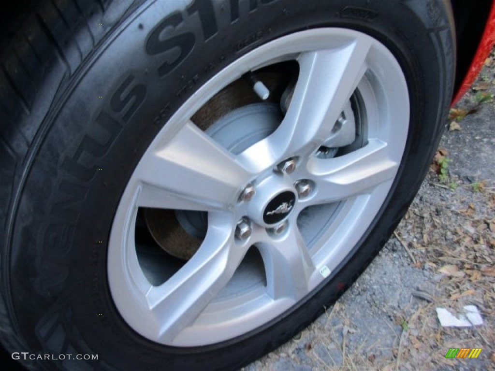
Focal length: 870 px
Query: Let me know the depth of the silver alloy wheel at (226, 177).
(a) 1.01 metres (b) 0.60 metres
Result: (a)
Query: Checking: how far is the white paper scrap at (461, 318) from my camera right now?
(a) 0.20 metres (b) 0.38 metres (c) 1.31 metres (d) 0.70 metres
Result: (c)
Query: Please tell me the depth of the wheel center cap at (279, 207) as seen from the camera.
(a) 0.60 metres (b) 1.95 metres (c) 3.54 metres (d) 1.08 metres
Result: (d)
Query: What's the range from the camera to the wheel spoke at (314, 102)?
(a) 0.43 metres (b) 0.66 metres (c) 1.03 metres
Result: (c)
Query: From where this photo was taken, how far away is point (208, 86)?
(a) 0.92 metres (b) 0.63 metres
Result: (a)
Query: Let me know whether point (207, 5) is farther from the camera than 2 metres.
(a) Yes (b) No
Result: (b)
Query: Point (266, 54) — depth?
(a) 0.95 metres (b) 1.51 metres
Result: (a)
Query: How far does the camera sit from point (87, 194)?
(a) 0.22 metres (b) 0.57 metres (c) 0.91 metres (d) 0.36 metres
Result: (c)
